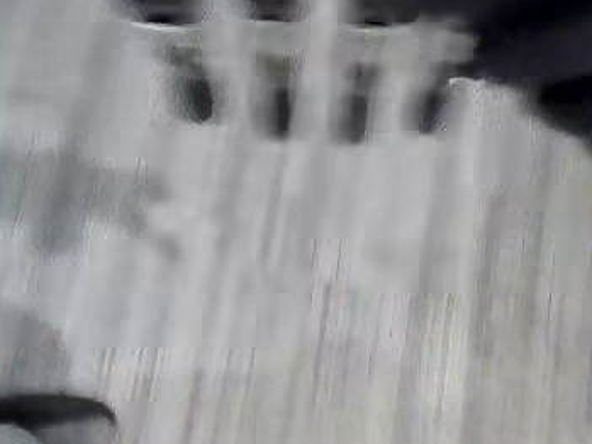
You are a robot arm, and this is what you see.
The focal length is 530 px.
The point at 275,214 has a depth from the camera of 631 millimetres.
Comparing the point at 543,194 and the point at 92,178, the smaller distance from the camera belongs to the point at 92,178.
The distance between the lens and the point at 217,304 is 610 millimetres.
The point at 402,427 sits 627 millimetres from the camera.
